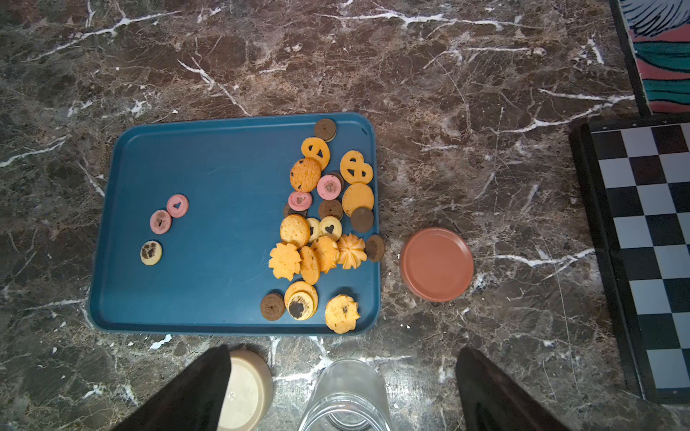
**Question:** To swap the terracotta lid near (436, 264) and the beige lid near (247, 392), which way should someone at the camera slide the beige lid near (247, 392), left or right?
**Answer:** Right

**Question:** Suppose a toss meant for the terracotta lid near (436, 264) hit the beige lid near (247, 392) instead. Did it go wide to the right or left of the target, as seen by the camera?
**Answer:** Left

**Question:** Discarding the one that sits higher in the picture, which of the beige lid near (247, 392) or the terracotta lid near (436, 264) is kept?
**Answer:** The beige lid

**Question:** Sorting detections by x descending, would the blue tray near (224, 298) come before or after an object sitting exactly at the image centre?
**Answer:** After

